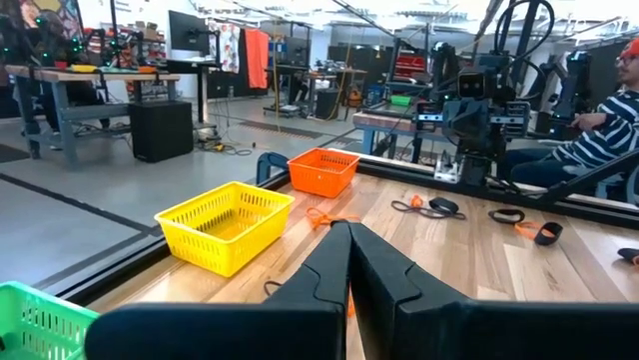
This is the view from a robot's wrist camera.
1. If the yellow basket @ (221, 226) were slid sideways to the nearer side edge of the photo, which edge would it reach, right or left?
left
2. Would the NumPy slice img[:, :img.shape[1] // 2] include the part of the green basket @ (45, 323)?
yes
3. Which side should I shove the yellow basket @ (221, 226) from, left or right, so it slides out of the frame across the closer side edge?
right
